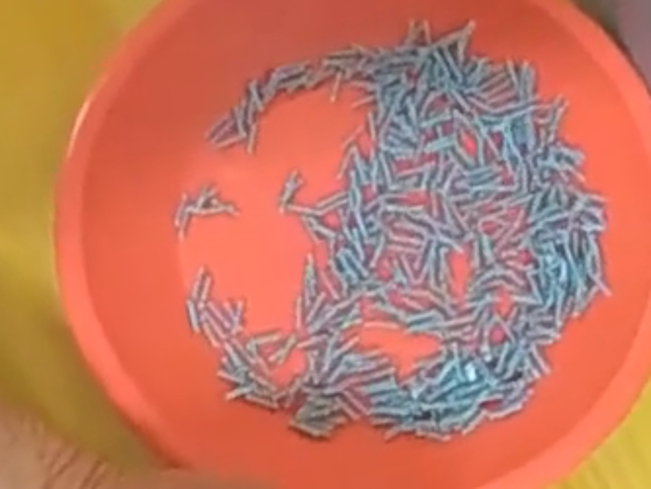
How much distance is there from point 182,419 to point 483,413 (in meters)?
0.095

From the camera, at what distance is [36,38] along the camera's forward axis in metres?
0.416

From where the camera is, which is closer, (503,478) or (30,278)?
(503,478)

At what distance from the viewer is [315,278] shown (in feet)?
1.277

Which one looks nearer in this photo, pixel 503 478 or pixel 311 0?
pixel 503 478

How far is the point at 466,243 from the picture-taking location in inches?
15.45

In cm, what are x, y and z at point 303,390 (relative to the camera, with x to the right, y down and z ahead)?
(-0.7, 4.7, 38.0)

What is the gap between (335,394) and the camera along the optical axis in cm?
37.9

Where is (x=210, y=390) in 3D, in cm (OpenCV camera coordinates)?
(-3.7, 4.6, 37.3)

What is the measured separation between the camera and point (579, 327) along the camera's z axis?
1.243ft

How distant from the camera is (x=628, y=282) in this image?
0.376 metres

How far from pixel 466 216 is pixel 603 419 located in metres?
0.081

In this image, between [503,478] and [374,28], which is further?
[374,28]

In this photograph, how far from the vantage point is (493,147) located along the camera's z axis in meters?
0.400

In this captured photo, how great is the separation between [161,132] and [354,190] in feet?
0.225

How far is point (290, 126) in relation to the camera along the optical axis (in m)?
0.405

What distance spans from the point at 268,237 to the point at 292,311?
0.088 ft

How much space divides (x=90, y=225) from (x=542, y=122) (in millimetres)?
155

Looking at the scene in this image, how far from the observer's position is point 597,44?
0.388 metres

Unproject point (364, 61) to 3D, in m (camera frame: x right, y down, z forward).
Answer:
(0.014, -0.064, 0.407)
